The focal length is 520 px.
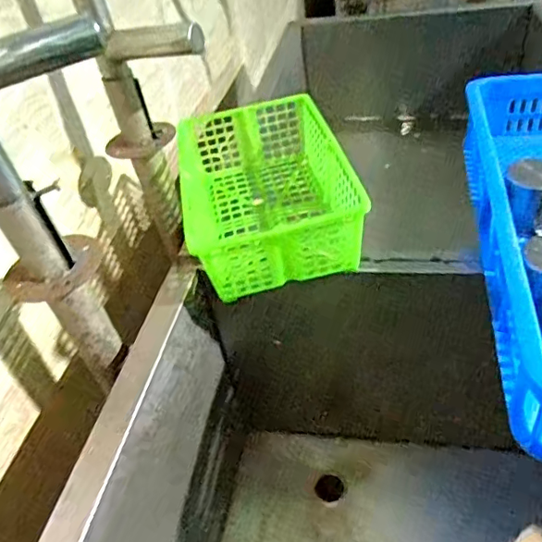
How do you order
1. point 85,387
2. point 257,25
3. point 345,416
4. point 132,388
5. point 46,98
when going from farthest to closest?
point 257,25 > point 345,416 > point 85,387 > point 46,98 > point 132,388

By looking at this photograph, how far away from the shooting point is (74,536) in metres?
0.464

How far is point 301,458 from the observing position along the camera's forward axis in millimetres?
878

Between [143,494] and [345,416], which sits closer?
[143,494]

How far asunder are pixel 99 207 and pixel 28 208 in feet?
1.172

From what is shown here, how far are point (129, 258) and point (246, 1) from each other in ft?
3.337

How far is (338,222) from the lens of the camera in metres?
0.599

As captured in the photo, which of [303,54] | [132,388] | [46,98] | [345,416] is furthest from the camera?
[303,54]

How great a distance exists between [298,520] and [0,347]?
511mm

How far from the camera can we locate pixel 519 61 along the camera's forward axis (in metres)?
1.559

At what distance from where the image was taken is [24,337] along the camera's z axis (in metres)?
0.697

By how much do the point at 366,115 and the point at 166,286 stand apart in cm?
109.8

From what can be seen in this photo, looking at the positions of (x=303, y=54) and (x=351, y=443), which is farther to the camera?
(x=303, y=54)

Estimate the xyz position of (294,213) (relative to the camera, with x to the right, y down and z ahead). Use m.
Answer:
(0.035, -0.085, 0.766)

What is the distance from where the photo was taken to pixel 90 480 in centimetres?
49.8

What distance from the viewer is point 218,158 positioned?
86.0 centimetres

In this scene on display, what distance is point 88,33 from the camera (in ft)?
1.497

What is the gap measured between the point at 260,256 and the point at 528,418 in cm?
32.5

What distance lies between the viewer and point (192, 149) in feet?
2.765

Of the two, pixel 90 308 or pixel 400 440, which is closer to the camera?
pixel 90 308

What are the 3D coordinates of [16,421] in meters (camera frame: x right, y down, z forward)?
(-0.341, 0.201, 0.700)

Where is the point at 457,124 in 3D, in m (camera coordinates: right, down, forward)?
(0.494, -0.388, 1.388)

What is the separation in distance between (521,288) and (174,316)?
395 mm
